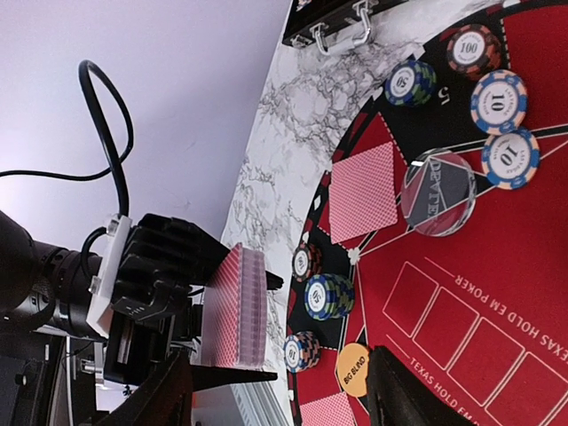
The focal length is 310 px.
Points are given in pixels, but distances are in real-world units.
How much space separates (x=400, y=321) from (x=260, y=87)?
0.549m

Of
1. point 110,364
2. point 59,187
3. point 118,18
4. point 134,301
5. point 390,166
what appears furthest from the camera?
point 59,187

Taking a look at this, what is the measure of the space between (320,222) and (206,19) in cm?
47.6

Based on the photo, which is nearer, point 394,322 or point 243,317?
point 243,317

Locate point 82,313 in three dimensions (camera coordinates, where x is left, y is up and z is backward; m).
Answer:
(0.116, -0.061, -0.150)

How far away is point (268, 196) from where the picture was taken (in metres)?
0.469

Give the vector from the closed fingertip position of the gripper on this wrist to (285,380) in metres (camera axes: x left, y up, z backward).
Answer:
(-0.009, -0.155, -0.242)

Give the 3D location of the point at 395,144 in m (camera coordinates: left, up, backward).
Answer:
(-0.099, 0.055, -0.239)

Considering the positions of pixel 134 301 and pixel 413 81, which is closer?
pixel 134 301

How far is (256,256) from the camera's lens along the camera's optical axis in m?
0.161

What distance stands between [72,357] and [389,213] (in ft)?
3.294

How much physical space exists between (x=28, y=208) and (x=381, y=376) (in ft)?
2.515

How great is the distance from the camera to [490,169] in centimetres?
15.5

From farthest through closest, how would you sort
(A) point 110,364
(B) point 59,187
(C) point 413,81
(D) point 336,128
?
1. (B) point 59,187
2. (D) point 336,128
3. (C) point 413,81
4. (A) point 110,364

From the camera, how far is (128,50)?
0.497 meters

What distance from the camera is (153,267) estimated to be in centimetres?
9.5

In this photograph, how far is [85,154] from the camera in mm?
554

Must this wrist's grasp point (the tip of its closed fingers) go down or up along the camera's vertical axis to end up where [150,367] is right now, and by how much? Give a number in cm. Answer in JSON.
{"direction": "down", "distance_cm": 3.5}

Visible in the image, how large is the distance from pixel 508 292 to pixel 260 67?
0.597 m

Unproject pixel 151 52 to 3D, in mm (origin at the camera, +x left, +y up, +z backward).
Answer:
(247, 311, -515)

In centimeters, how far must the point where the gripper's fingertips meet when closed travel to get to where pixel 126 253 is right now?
6.5

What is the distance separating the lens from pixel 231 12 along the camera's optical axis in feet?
1.725

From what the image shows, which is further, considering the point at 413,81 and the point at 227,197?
the point at 227,197

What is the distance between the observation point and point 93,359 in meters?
0.797

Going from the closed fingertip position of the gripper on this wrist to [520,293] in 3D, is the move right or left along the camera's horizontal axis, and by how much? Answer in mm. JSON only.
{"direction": "right", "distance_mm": 133}

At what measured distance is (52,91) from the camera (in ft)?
1.552

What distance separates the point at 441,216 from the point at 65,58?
0.669 metres
